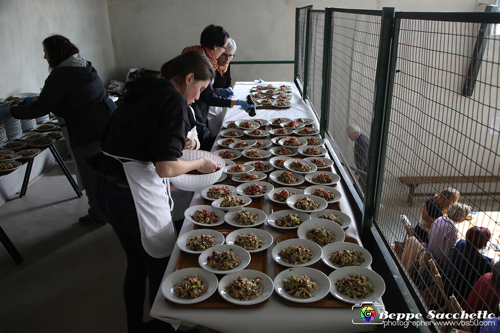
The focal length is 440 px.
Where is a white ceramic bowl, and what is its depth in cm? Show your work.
Pixel: (310, 274)
Edges: (273, 282), (330, 285)
Span in pixels = sqrt((330 - 273)**2 + (285 - 282)**2) = 57 px
True span ~ 22.5 cm
Distance = focal length * true span / span in pixels = 440 * 22.5 / 57 = 173.7 cm
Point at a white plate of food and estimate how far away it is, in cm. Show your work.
Pixel: (188, 282)
Edges: (161, 289), (218, 282)
Span in pixels = sqrt((218 - 161)**2 + (289 - 282)**2) = 57 px
True span ~ 22.4 cm
Distance = focal length * true span / span in pixels = 440 * 22.4 / 57 = 172.9 cm
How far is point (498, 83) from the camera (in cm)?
121.6
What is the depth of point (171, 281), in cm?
173.6
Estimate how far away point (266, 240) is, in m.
1.968
